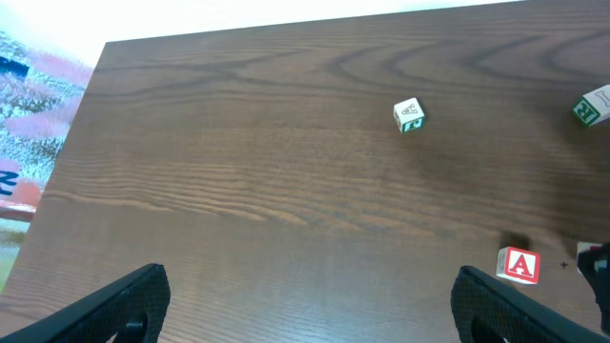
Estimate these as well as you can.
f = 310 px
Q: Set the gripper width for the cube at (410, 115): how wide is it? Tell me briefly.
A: Looks like 1.3 inches.
